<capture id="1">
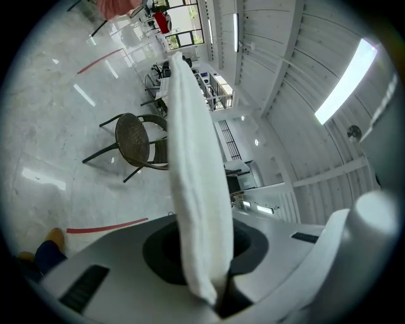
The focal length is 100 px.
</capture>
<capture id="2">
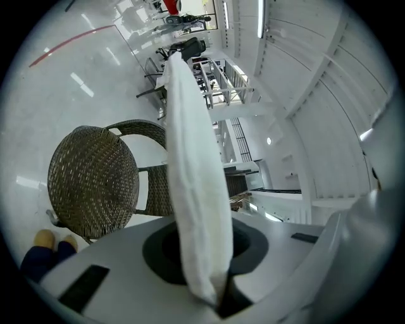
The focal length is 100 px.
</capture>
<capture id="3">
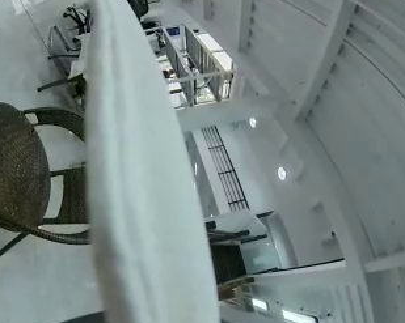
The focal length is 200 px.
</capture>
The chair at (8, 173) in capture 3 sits 0.38 meters from the camera.
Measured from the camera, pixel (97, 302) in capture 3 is 1.16 meters away.
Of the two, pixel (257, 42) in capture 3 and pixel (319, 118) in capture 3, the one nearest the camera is pixel (319, 118) in capture 3.
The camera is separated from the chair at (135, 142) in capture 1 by 0.59 meters.
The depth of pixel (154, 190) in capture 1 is 1.23 meters.
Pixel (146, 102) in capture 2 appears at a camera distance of 1.06 meters.
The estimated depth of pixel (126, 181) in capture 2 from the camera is 0.35 meters.
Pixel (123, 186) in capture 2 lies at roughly 0.32 meters from the camera.
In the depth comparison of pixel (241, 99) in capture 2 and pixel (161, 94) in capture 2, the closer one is pixel (161, 94) in capture 2.
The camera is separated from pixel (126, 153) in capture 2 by 0.36 meters.
